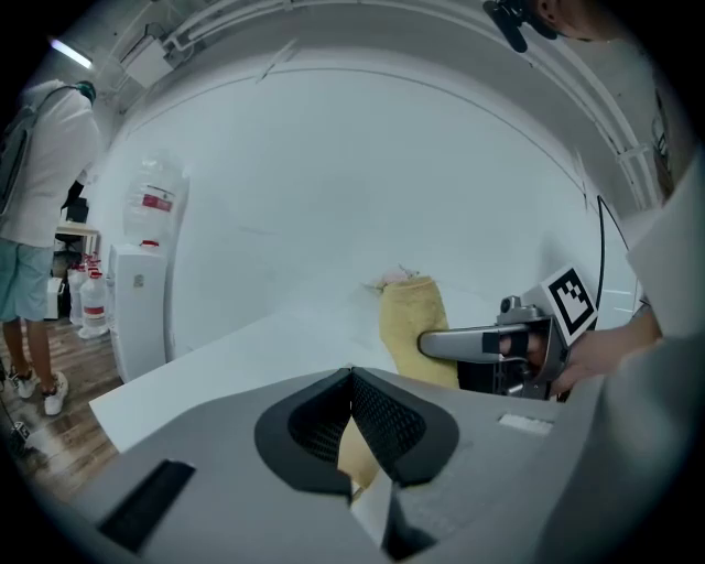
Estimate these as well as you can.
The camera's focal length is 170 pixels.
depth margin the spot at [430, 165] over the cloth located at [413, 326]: 0.415 m
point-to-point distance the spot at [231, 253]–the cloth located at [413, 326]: 0.773 m
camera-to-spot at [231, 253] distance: 0.633 m
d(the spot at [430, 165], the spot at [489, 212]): 0.332 m
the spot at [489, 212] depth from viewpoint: 0.580 m
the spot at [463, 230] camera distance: 0.589 m
